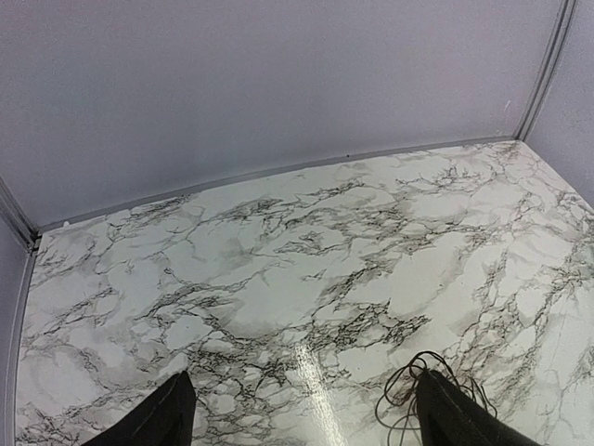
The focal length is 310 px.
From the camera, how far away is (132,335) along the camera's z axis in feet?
1.072

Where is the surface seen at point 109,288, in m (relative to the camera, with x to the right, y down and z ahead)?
(-0.265, 0.081, 0.368)

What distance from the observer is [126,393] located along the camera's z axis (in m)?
0.279

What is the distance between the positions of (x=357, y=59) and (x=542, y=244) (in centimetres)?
44.1

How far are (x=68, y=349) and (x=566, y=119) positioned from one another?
108.2 cm

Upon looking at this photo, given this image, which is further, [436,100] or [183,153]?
[436,100]

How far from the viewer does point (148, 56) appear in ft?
1.121

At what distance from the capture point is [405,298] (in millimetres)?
371

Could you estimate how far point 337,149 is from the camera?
571mm

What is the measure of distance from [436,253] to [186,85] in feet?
1.409

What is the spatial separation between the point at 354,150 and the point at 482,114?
0.344m

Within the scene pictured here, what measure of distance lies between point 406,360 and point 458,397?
0.277 m

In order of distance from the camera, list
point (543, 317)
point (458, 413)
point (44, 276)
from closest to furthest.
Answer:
point (458, 413)
point (543, 317)
point (44, 276)

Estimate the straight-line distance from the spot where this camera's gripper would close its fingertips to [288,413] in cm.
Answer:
22.9

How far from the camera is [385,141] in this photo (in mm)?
595

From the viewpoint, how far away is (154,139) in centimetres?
43.6

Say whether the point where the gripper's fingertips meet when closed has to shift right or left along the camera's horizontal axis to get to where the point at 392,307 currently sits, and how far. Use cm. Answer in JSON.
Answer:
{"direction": "right", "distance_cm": 10.8}

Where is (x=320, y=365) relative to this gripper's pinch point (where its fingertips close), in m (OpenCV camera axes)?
(0.018, 0.093, 0.223)

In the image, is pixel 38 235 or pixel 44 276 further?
pixel 38 235

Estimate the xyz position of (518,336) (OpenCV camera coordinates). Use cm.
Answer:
(28.1, 14.0, 32.6)

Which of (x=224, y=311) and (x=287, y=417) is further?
(x=224, y=311)

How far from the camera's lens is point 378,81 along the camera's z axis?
1.594 ft

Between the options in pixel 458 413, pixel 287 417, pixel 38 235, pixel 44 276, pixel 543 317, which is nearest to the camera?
pixel 458 413

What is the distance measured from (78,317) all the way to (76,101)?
0.300 metres

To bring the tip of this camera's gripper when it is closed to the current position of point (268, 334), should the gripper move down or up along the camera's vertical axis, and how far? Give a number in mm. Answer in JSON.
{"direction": "down", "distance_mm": 65}

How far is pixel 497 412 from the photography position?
0.265m

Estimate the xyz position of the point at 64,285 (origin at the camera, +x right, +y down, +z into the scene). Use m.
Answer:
(-0.351, 0.083, 0.365)
